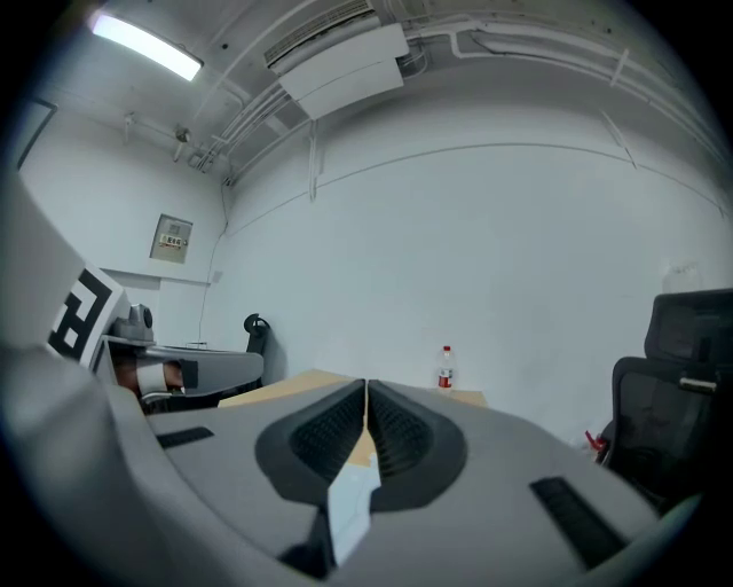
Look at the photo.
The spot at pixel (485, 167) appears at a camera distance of 756 mm.
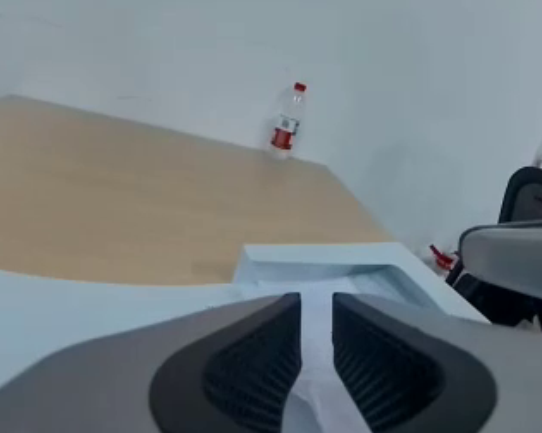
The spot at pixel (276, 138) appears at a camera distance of 726 mm.
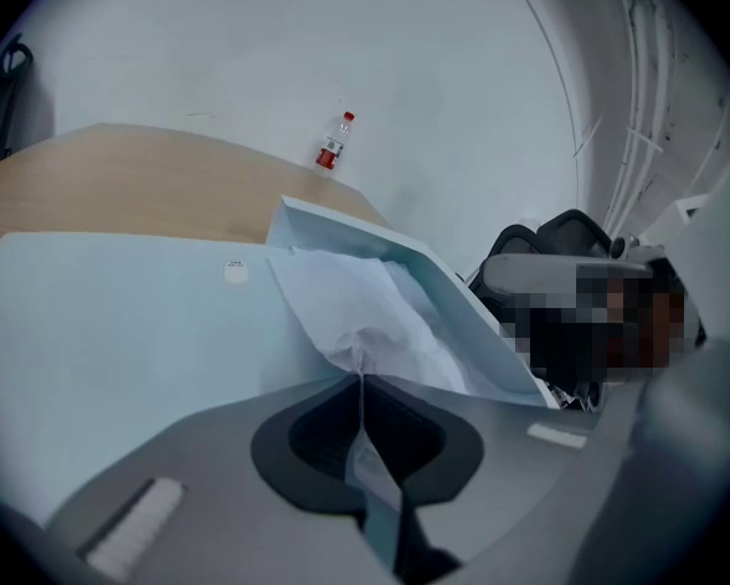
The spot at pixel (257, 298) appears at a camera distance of 139 mm.
